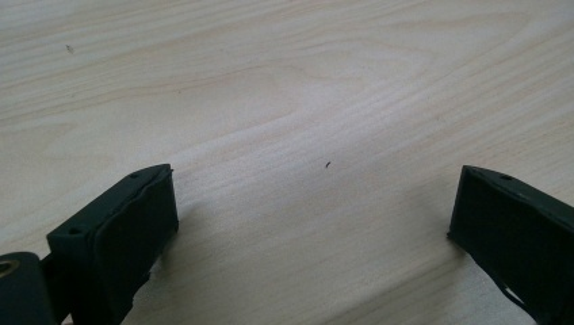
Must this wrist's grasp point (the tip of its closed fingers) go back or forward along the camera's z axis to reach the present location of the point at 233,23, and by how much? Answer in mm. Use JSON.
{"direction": "forward", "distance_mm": 29}

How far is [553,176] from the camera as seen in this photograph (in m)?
0.106

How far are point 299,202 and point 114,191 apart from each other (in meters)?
0.056

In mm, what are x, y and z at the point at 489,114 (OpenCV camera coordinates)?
(82, -20, 118)

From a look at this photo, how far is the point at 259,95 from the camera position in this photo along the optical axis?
123mm

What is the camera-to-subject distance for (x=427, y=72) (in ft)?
0.419

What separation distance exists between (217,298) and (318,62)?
0.102m

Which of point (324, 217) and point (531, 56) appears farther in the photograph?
point (531, 56)

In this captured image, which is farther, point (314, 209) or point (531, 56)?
point (531, 56)

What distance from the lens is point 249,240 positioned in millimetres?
96

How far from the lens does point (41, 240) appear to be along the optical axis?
0.317 feet

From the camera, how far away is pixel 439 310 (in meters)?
0.087

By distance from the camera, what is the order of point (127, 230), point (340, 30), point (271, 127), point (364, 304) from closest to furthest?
1. point (127, 230)
2. point (364, 304)
3. point (271, 127)
4. point (340, 30)

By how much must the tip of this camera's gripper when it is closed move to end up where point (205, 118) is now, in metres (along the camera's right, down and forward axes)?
(-0.042, -0.025, 0.004)

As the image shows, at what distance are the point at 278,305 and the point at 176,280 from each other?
1.28 inches

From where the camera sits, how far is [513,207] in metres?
0.066

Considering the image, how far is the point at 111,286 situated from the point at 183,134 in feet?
0.212

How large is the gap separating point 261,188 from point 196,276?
0.035 meters

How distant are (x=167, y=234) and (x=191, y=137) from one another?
43 mm

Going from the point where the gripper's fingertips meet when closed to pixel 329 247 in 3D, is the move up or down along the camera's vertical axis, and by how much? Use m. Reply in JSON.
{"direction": "down", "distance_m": 0.020}

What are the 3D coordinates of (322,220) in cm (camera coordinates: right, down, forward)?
(1.2, 1.9, 9.9)

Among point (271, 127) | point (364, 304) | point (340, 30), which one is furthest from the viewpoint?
point (340, 30)

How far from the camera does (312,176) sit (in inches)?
4.19

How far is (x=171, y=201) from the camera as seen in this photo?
3.29 inches

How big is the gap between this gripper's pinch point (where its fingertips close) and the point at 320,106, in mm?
31

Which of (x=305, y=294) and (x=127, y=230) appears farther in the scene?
(x=305, y=294)

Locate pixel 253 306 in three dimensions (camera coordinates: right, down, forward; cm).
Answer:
(-1.0, 4.3, 8.8)
